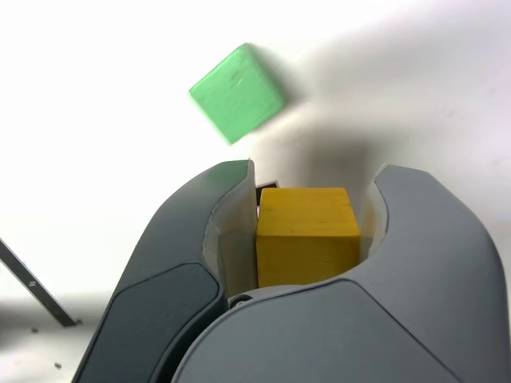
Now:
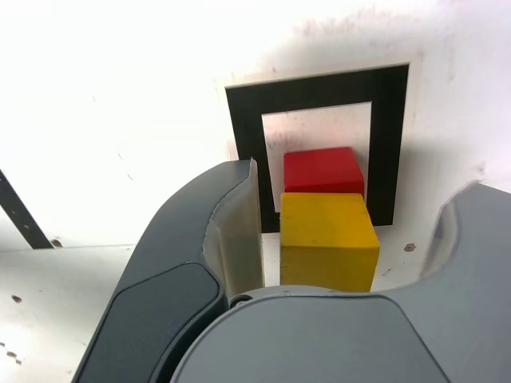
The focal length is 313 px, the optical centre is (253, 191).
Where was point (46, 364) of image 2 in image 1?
out of view
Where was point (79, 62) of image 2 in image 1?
[73, 209]
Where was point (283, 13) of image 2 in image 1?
[187, 167]
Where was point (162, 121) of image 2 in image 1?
[132, 236]
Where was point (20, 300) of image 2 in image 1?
[60, 366]
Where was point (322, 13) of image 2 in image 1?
[211, 163]
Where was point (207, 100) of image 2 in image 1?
hidden
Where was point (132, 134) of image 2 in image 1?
[115, 246]
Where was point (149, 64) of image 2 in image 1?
[115, 205]
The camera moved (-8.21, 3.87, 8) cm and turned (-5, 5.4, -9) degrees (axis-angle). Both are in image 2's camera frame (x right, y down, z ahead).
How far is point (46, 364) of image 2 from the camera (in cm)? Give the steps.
Match in image 1: out of view, so can't triangulate
Estimated depth ~ 36.6 cm
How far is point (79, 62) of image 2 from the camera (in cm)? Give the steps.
Match in image 1: (73, 209)
Lens distortion: small
Corrected for the turn = (73, 209) rotated by (5, -5.4, 9) degrees = (32, 149)
Shift in y = 149 - 62 = 87 px
Pixels from centre = 149 - 191 = -42 px
Depth = (focal length * move down - pixels from centre * move ahead) / shift = (313 * 3.87 - (-42) * 8) / 87 = (1211.31 - (-336)) / 87 = 1547.31 / 87 = 17.8 cm
